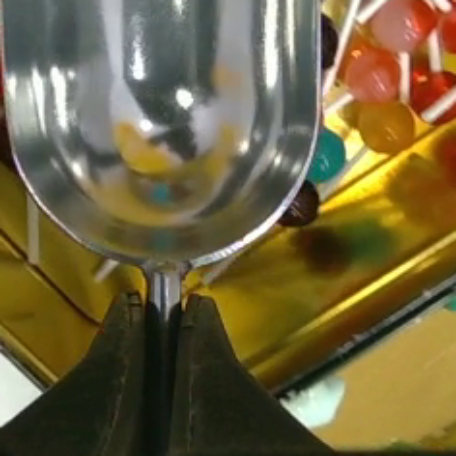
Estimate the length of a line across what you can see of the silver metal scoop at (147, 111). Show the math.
Actual size: about 5.2 cm
Endpoints: (7, 112), (319, 110)
Apparent size = sqrt((319 - 7)^2 + (112 - 110)^2) = 312 px
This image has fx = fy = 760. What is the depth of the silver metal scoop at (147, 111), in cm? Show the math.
Depth = focal length * actual size / apparent size = 760 * 5.2 / 312 = 12.7 cm
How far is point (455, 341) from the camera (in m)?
0.249
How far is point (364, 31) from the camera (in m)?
0.183
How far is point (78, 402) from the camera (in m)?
0.093
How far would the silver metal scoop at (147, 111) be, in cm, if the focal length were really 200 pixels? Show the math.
Depth = focal length * actual size / apparent size = 200 * 5.2 / 312 = 3.3 cm
